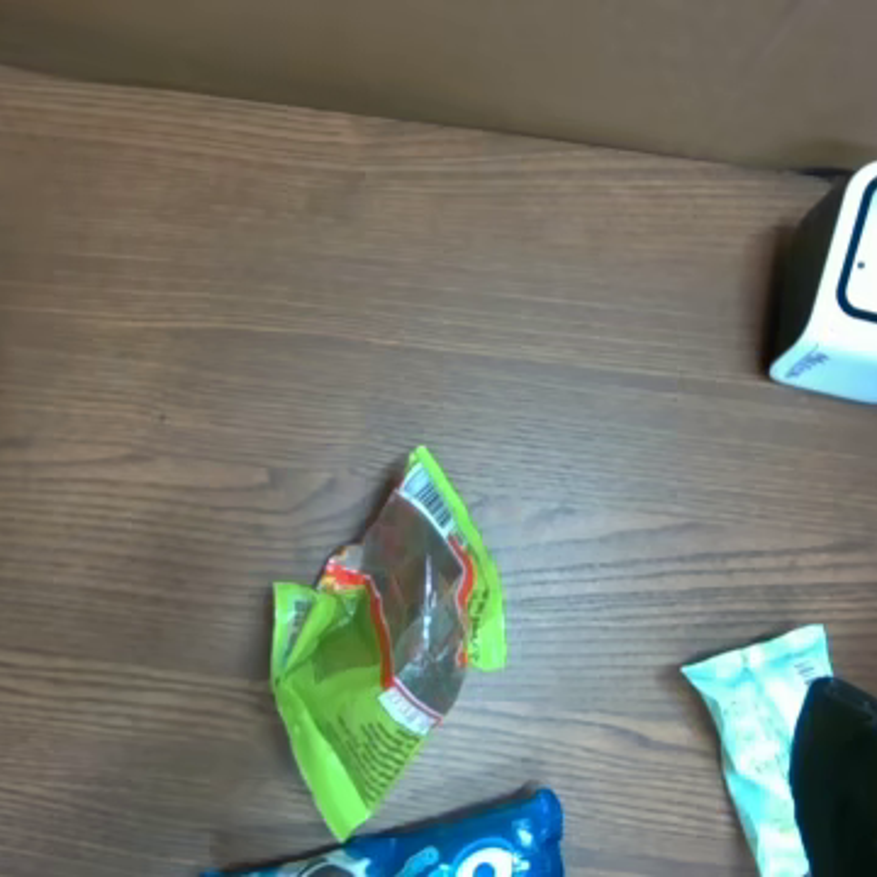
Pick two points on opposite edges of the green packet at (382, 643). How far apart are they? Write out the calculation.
Actual size ≈ 14.2 cm
Endpoints: (288, 732), (483, 548)
Size in pixels = √((483 - 288)² + (732 - 548)²) = 268 px
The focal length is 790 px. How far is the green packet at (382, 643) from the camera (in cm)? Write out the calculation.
Depth = focal length × actual size / size in pixels = 790 × 14.2 / 268 = 41.9 cm
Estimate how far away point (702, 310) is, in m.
0.525
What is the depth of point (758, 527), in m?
0.491
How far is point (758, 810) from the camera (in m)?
0.085
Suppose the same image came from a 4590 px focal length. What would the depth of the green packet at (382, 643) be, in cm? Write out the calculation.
Depth = focal length × actual size / size in pixels = 4590 × 14.2 / 268 = 243.2 cm
